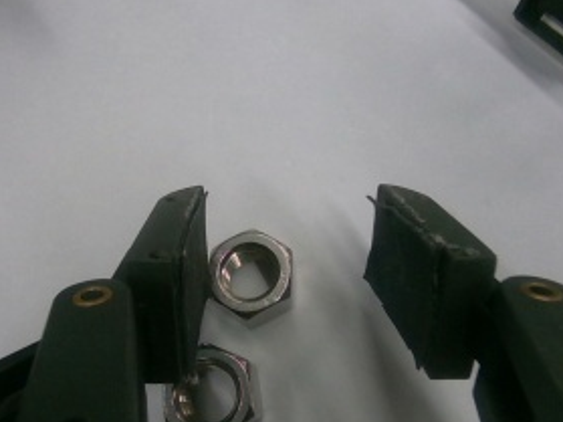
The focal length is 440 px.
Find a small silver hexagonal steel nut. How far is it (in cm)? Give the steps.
Position in the image: (253, 247)
Opposite edges: (251, 231), (251, 326)
Apparent size = 326 - 231 = 95 px
Actual size ≈ 2.4 cm
Depth = focal length * actual size / apparent size = 440 * 2.4 / 95 = 11.1 cm
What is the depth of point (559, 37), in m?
0.127
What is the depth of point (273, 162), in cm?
13.2
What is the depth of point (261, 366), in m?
0.109
